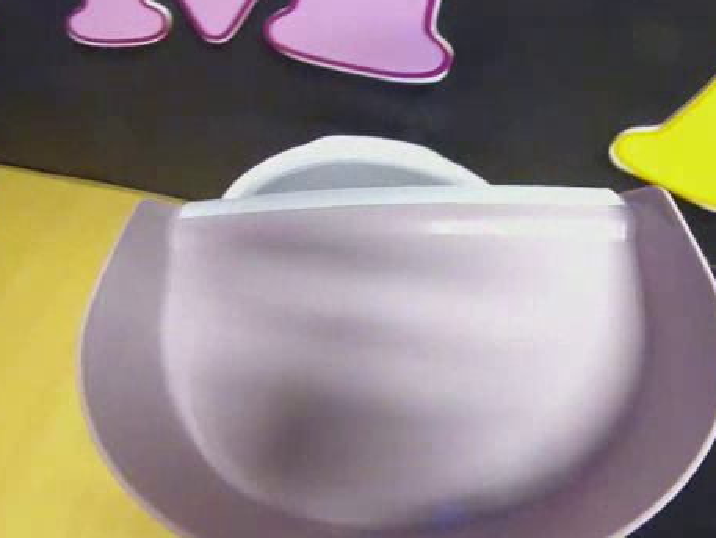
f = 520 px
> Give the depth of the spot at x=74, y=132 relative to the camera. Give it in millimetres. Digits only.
552
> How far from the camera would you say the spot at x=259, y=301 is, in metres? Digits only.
0.193
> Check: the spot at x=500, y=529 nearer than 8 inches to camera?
yes
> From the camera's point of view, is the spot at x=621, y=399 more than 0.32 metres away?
no
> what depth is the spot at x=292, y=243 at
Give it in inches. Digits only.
7.7
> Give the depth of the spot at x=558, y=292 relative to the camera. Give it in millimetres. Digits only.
178
